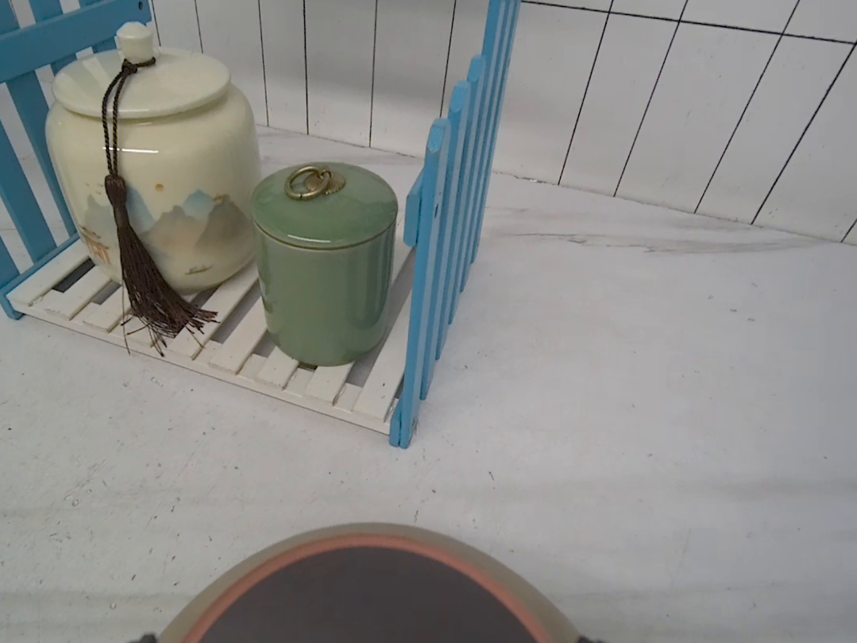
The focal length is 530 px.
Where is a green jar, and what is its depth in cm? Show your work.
Location: (325, 208)
Edges: (257, 264), (391, 264)
Apparent size = 391 - 257 = 134 px
Real size ≈ 7.4 cm
Distance = focal length · real size / apparent size = 530 · 7.4 / 134 = 29.3 cm
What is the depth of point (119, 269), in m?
0.345
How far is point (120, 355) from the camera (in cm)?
35.7
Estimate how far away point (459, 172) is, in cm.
25.9
